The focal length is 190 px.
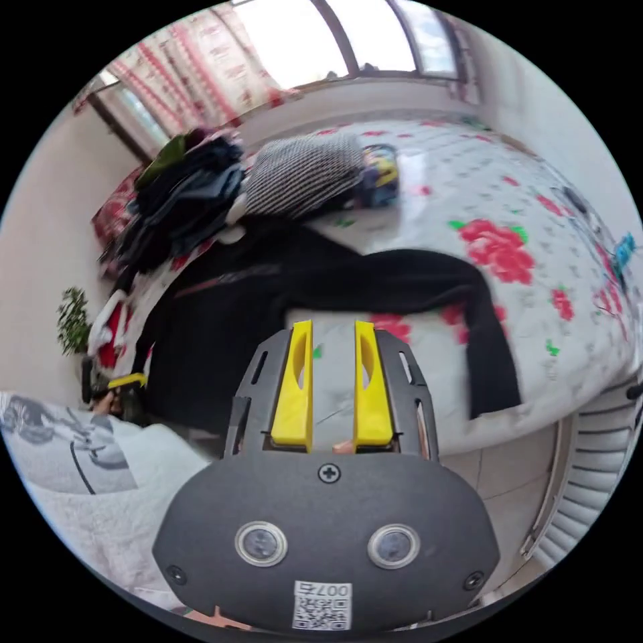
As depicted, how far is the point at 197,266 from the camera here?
1.751 feet

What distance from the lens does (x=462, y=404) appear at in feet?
0.719

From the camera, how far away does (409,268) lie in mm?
298

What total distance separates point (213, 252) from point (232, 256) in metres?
0.124

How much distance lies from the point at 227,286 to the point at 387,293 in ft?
1.210

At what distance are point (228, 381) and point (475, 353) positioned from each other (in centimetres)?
43.3

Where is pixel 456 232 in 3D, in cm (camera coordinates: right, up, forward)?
(30.8, 21.3, 32.6)

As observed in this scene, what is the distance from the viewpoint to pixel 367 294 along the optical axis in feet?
1.028

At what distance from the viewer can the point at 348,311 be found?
32.4cm

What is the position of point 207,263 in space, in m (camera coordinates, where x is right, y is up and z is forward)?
(-0.355, 0.202, 0.515)

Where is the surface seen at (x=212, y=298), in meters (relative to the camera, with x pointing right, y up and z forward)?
(-0.273, 0.073, 0.430)

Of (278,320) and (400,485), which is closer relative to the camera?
(400,485)

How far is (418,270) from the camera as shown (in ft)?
0.965

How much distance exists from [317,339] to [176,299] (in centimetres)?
50.8

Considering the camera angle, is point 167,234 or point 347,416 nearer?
point 347,416

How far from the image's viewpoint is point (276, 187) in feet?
1.167

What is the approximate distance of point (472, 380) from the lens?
221 mm

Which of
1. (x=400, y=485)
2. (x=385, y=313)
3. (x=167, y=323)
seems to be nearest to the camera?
(x=400, y=485)

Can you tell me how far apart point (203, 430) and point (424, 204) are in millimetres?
755

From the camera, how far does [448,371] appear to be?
24.4cm

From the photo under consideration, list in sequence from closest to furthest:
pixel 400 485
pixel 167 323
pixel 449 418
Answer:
pixel 400 485, pixel 449 418, pixel 167 323

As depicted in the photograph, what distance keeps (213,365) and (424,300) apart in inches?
16.74

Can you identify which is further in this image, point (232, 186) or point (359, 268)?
point (232, 186)
